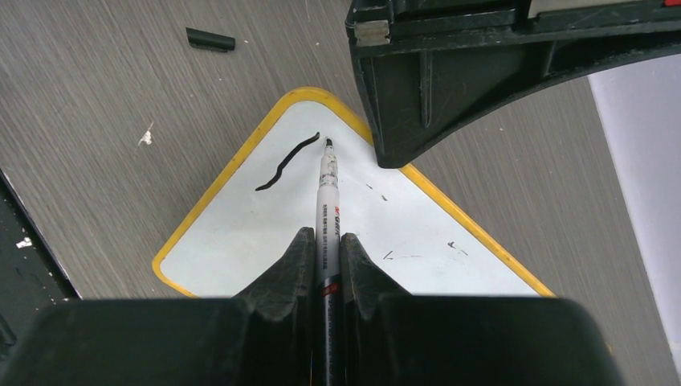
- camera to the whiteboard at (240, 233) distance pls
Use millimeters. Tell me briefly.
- In camera coordinates, the whiteboard at (240, 233) has a depth of 230 millimeters.
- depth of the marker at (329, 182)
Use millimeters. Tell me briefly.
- The range from the camera to the marker at (329, 182) is 155 millimeters.
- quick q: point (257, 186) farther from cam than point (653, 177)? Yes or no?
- No.
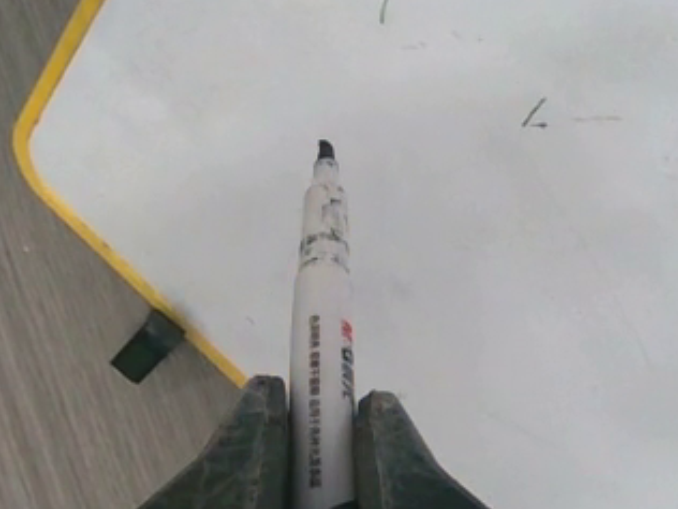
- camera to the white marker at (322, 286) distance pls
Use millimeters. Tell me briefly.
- In camera coordinates, the white marker at (322, 286) has a depth of 148 millimeters.
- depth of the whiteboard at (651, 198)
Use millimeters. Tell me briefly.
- The range from the camera to the whiteboard at (651, 198) is 227 millimeters.
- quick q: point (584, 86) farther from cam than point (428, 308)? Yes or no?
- No.
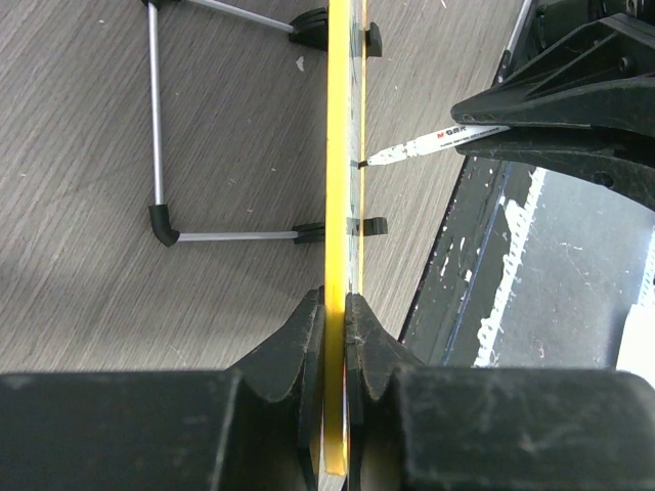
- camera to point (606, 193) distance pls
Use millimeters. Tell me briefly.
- In camera coordinates, point (606, 193) has a depth of 617 millimeters.
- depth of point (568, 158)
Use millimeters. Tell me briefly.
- The range from the camera to point (568, 158) is 198 millimeters.
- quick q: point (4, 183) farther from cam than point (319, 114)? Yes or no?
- No.
